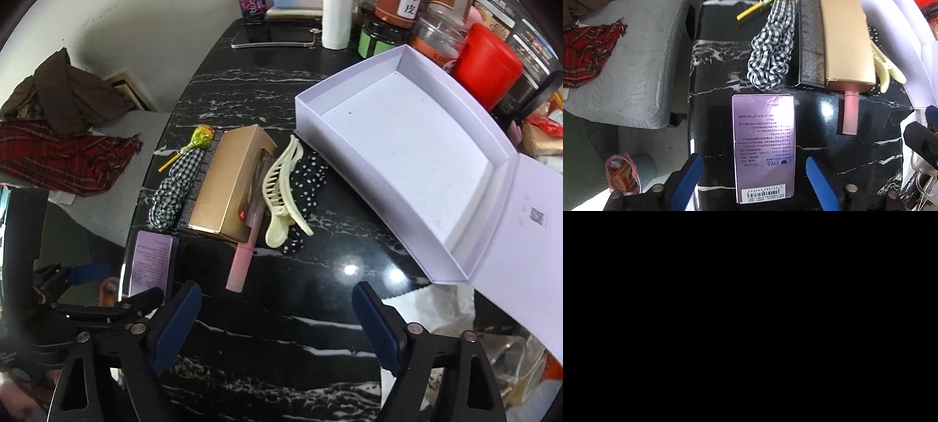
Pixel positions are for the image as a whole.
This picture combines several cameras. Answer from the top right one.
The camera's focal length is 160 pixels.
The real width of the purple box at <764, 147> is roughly 2.0 in.
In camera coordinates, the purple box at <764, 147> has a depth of 4.8 in.
